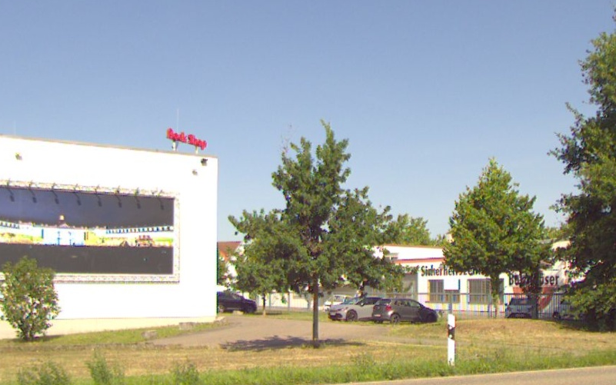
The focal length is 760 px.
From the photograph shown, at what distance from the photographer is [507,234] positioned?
113ft

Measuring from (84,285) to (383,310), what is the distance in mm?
15495

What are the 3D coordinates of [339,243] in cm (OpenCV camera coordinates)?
(93, 147, 2229)

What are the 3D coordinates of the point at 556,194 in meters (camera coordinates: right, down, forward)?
(11.70, 0.14, 36.03)

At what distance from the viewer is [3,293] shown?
30.8m

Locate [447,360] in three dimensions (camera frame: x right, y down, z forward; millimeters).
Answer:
(2639, 3053, 14162)

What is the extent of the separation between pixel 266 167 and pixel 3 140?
17.4 metres

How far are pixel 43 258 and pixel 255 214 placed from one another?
53.5ft

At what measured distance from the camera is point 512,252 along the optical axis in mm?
35639

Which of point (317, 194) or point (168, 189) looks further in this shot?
point (168, 189)

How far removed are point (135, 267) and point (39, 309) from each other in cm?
791

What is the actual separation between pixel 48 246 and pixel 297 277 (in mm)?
17202

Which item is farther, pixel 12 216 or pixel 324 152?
pixel 12 216

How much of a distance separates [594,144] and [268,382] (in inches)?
994

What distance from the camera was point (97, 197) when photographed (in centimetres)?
3741

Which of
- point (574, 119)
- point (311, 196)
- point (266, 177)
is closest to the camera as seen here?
point (311, 196)

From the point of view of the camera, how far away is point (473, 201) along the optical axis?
3617 cm

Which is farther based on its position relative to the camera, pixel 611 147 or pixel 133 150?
pixel 133 150

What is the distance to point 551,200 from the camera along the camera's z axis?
3565 cm

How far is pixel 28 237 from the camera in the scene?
3548 centimetres

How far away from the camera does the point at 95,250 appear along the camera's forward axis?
37.1 metres

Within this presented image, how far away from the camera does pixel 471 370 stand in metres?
13.4

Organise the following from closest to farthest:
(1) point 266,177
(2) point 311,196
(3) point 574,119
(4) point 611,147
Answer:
(2) point 311,196
(1) point 266,177
(4) point 611,147
(3) point 574,119
